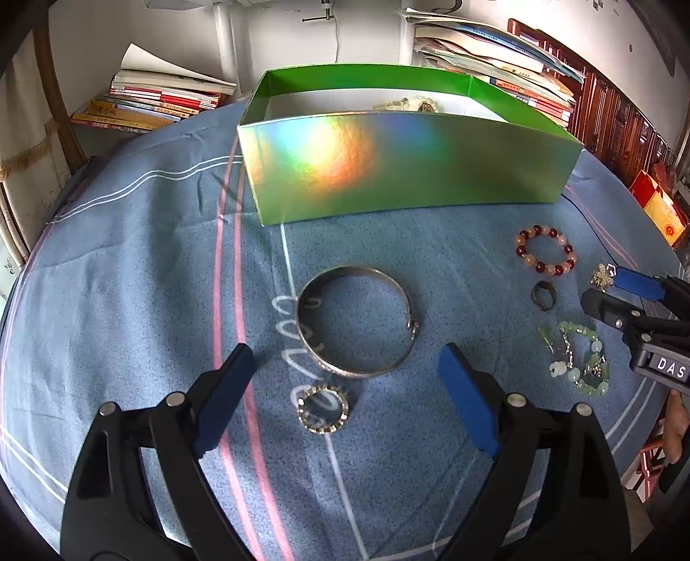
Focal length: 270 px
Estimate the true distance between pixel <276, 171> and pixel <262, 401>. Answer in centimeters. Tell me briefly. 12.0 cm or so.
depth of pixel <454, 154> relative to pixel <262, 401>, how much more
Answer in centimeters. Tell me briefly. Approximately 4.0 cm.
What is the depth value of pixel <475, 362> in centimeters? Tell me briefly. 11.6 cm from the camera.
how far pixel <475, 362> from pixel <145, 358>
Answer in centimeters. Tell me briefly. 17.7 cm
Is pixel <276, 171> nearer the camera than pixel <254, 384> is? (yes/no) no
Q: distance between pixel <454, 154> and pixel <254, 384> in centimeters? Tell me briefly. Approximately 17.3 cm.
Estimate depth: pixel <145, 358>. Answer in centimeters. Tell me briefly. Roughly 11.2 cm from the viewpoint.
